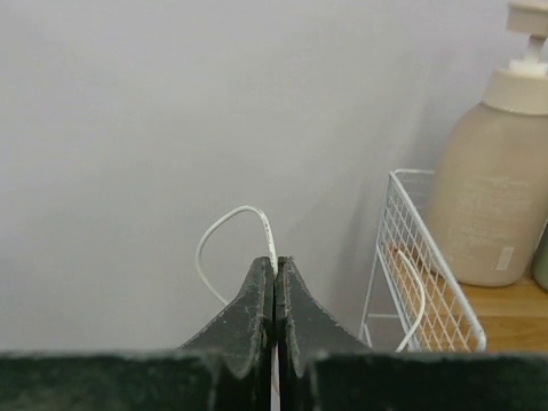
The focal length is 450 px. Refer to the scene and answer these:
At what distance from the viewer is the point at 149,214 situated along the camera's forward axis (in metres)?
0.47

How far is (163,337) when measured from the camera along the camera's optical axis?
546 mm

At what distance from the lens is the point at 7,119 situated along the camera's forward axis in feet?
1.37

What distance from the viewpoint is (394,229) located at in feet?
1.32

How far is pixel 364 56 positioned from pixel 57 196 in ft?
1.08

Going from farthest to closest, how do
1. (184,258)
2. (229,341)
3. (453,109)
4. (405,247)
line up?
(184,258) → (453,109) → (405,247) → (229,341)

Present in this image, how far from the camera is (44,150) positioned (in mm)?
431

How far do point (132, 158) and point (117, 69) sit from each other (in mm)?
84

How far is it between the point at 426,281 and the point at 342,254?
0.15 metres

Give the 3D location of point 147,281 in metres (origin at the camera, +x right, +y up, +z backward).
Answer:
(-0.144, -0.086, -0.507)

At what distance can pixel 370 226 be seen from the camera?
0.47 metres

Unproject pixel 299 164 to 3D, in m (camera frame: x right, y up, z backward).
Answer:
(0.025, 0.040, -0.441)

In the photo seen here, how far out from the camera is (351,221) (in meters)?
0.47

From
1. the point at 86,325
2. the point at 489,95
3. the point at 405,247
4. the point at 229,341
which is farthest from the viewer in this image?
the point at 86,325

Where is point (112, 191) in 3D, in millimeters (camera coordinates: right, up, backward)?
(-162, 14, -453)

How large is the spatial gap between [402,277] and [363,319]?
0.11 m

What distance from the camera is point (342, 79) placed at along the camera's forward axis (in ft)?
1.32

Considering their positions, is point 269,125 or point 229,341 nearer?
point 229,341

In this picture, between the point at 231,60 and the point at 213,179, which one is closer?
the point at 231,60

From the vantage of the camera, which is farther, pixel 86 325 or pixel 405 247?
pixel 86 325

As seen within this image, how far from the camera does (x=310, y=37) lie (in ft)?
1.27

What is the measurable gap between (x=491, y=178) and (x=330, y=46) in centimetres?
17.7

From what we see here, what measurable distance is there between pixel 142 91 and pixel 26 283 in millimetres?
270
